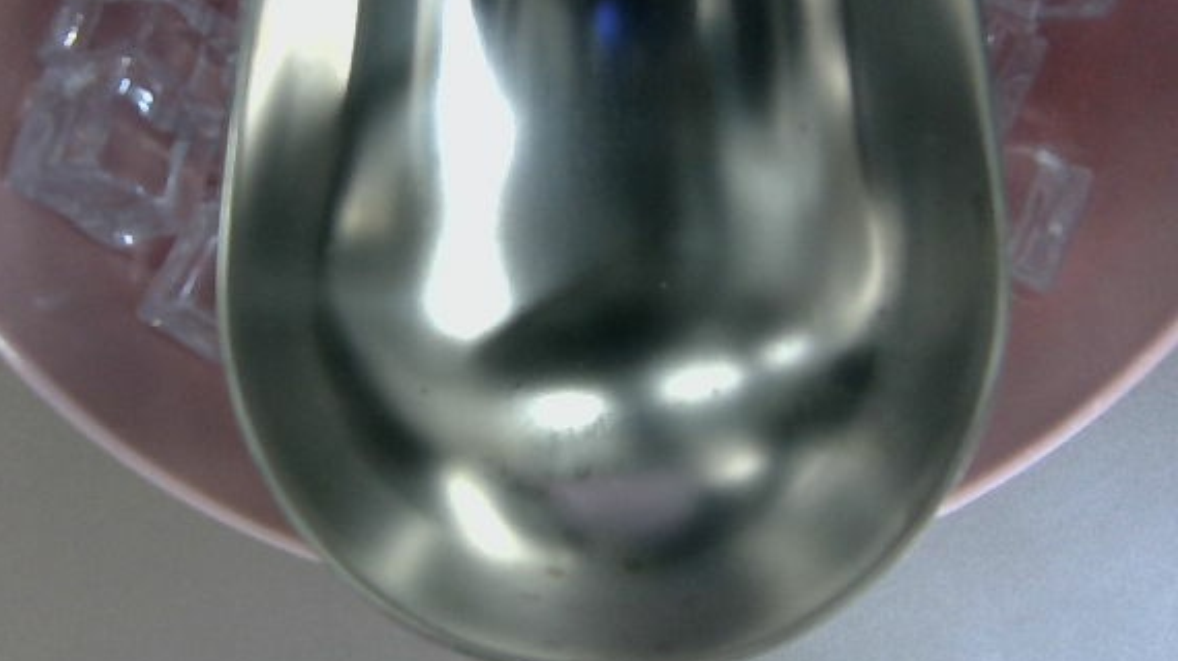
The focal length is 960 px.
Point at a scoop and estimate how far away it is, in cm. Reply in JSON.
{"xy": [610, 308], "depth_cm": 14.0}
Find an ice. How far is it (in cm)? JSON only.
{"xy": [178, 304], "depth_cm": 16.7}
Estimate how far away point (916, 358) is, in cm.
12.6
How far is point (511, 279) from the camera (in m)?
0.140
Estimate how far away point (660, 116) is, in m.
0.141
